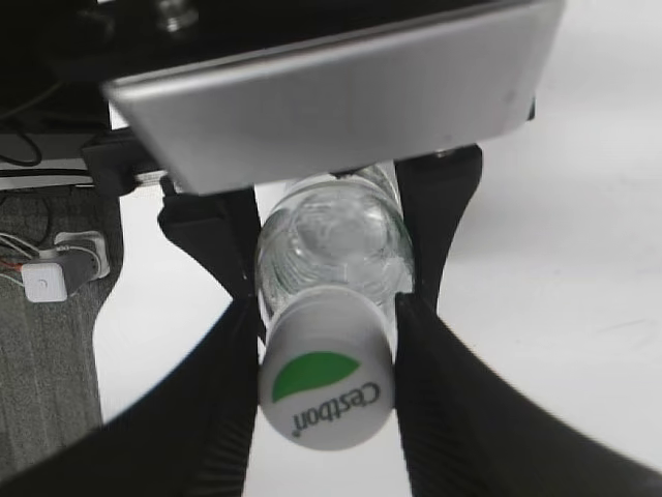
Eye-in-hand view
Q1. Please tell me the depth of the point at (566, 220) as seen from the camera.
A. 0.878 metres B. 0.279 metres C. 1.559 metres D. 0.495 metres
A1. B. 0.279 metres

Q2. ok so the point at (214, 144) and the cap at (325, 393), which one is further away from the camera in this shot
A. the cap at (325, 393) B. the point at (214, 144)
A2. A. the cap at (325, 393)

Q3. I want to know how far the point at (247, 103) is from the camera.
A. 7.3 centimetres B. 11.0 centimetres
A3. A. 7.3 centimetres

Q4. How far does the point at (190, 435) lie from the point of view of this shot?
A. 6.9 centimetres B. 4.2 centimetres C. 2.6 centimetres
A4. A. 6.9 centimetres

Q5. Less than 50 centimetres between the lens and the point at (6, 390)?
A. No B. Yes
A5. A. No

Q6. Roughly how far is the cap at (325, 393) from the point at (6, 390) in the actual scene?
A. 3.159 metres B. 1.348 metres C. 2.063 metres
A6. B. 1.348 metres

